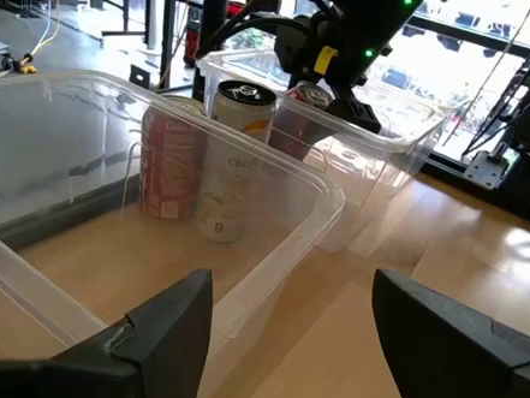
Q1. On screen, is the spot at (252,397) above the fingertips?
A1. no

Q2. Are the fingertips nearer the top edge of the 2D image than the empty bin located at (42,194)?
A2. no

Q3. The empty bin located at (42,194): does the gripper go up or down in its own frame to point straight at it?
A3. down

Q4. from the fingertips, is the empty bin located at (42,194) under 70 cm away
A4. yes

